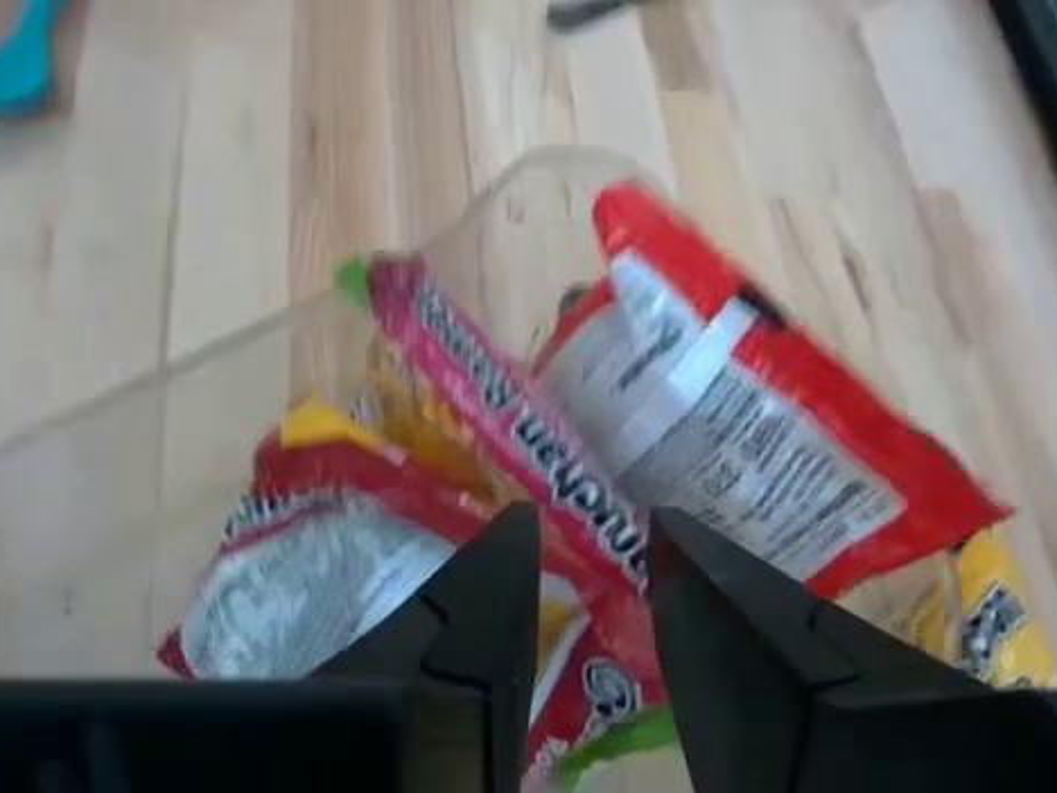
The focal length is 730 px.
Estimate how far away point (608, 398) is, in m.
0.190
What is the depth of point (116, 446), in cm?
25.6
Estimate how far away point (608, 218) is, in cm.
19.3
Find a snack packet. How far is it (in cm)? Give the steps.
Position in the image: (737, 430)
Opposite edges: (584, 295), (894, 568)
Span in pixels = √((894 - 584)² + (568 - 295)²) = 413 px
Actual span ≈ 10.3 cm
Depth = focal length × actual span / span in pixels = 730 × 10.3 / 413 = 18.2 cm
